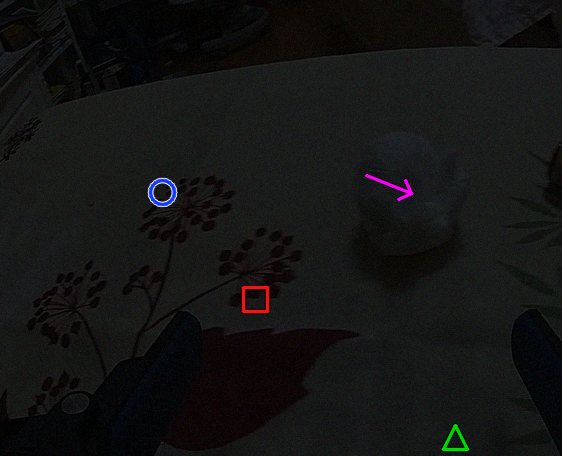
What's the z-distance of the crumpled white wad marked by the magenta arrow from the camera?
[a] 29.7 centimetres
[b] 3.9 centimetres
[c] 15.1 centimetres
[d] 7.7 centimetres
c
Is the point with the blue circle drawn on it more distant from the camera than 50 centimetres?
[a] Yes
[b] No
b
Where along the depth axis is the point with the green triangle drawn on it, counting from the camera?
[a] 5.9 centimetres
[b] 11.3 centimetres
b
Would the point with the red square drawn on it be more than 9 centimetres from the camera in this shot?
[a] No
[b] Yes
b
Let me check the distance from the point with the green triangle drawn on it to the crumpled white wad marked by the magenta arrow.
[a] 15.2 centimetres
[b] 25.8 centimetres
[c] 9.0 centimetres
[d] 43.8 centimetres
c
